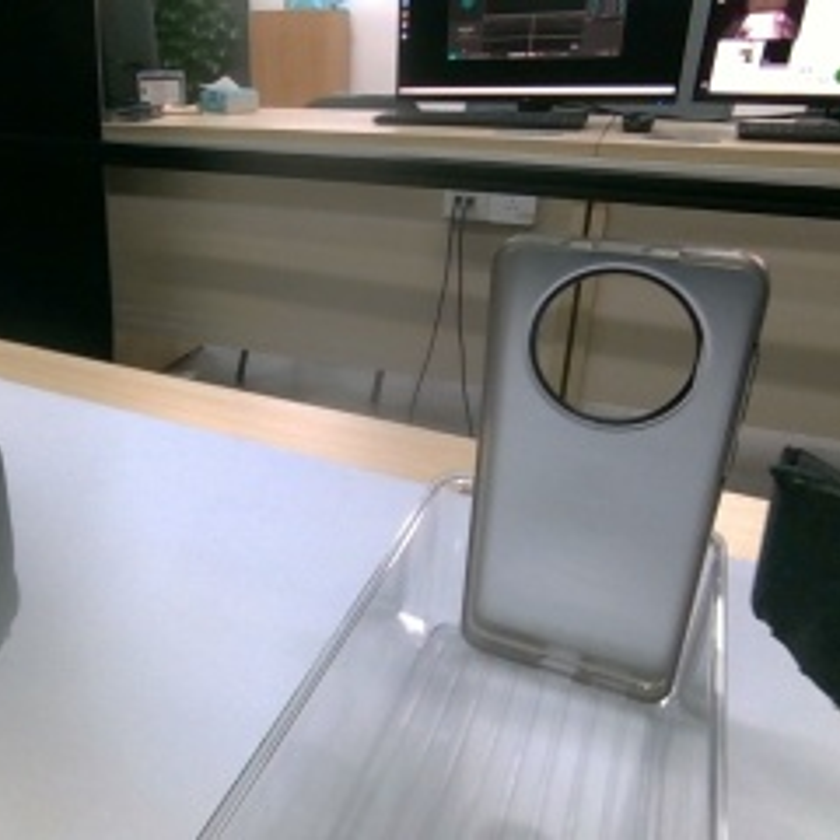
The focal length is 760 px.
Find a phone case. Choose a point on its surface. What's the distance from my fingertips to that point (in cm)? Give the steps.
Where the fingertips would meet: pixel (373, 462), depth ≈ 11.2 cm
Phone case: pixel (596, 488), depth ≈ 26.1 cm
Ahead = object depth − fingertip depth = 26.1 − 11.2 = 14.9 cm
Right of the fingertips ≈ 8.8 cm
Down from the fingertips ≈ 1.8 cm
Total distance = √(ahead² + right² + down²) = √(14.9² + 8.8² + 1.8²) = 17.4 cm
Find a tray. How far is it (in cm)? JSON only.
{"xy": [435, 743], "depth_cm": 26.6}
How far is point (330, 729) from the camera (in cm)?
21.6
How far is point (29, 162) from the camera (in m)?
1.388
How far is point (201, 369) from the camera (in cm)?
235.7
